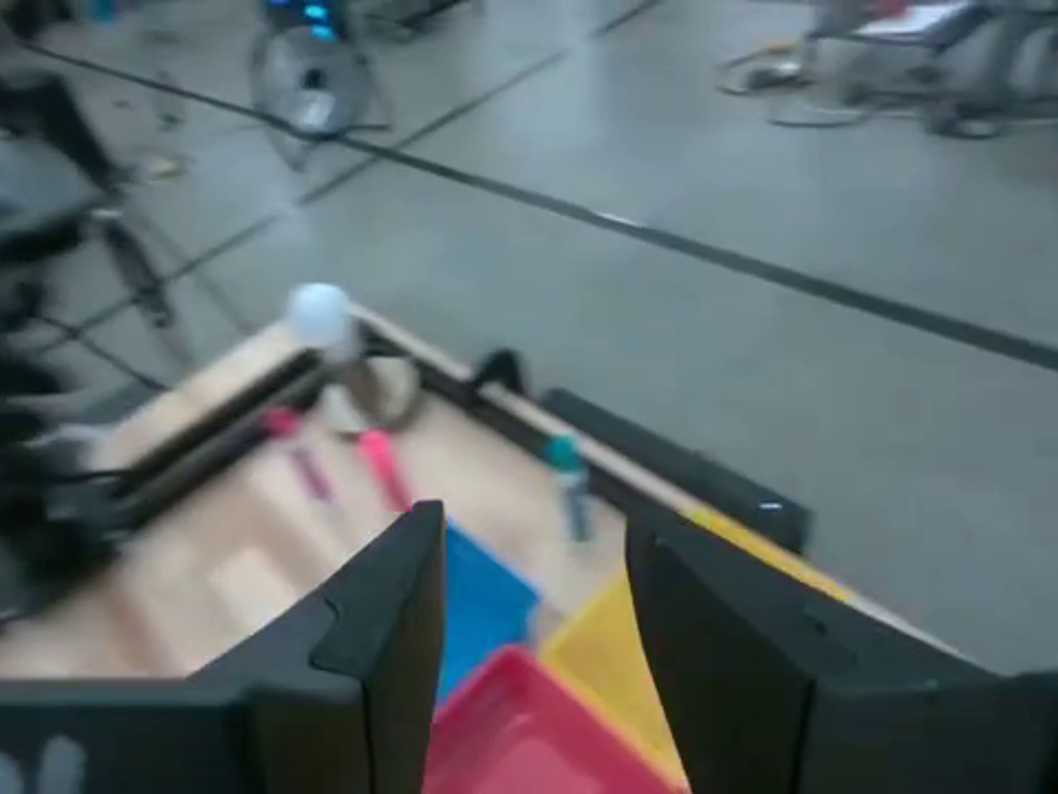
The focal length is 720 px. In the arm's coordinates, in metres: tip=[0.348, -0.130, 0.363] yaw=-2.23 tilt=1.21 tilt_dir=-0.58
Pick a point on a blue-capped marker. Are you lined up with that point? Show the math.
Blue-capped marker: at (565, 459)
Spot straight below the gripper: below the picture
Error right in the picture ≈ 0.001 m
Error up in the picture ≈ 0.264 m
Picture right, in the arm's axes = (cos(yaw), sin(yaw)) = (cos(-2.23), sin(-2.23)) = (-0.612, -0.790)
Picture up, in the arm's axes = (-sin(yaw), cos(yaw)) = (0.790, -0.612)
Move = error right * picture right + error up * picture up = 0.001 * (-0.612, -0.790) + 0.264 * (0.790, -0.612) = (0.208, -0.162) m
New position = tip + move = (0.348, -0.130) + (0.208, -0.162) = (0.556, -0.292) m
Length of the move = sqrt(0.208^2 + (-0.162)^2) = 0.264 m
Lined up (within 0.02 m)? 0.264 >= 0.02, so no
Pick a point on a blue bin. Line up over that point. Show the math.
Blue bin: at (492, 598)
Spot straight below the gripper: below the picture
Error right in the picture ≈ -0.065 m
Error up in the picture ≈ 0.223 m
Picture right, in the arm's axes = (cos(yaw), sin(yaw)) = (cos(-2.23), sin(-2.23)) = (-0.612, -0.790)
Picture up, in the arm's axes = (-sin(yaw), cos(yaw)) = (0.790, -0.612)
Move = error right * picture right + error up * picture up = -0.065 * (-0.612, -0.790) + 0.223 * (0.790, -0.612) = (0.216, -0.085) m
New position = tip + move = (0.348, -0.130) + (0.216, -0.085) = (0.564, -0.215) m
Length of the move = sqrt(0.216^2 + (-0.085)^2) = 0.232 m
Already lined up (within 0.02 m)? 0.232 >= 0.02, so no
